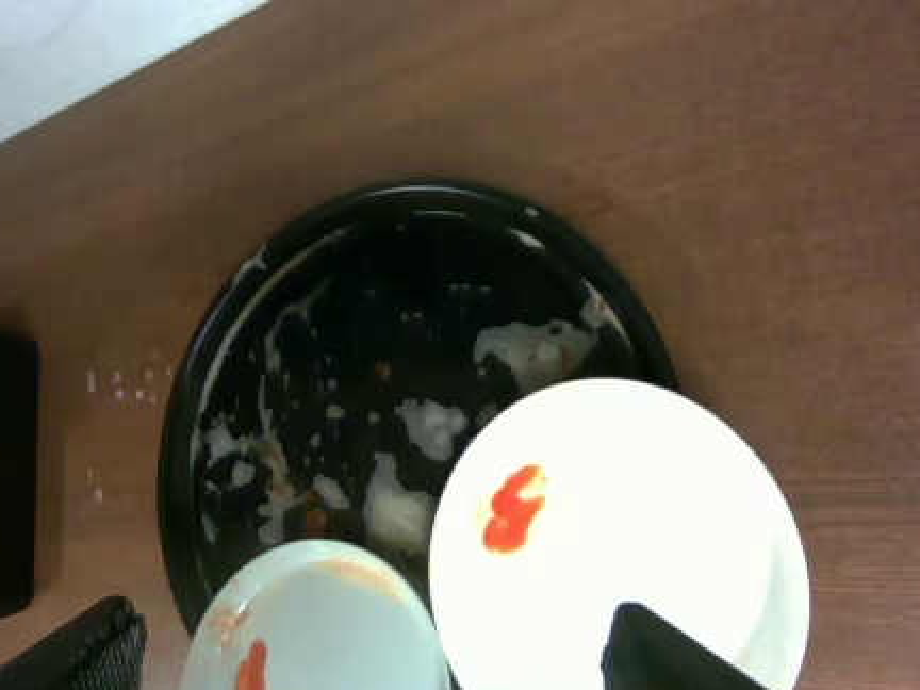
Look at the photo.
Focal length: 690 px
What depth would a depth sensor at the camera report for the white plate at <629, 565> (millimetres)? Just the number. 341
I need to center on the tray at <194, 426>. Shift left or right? left
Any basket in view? no
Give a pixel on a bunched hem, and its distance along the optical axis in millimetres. not in the image
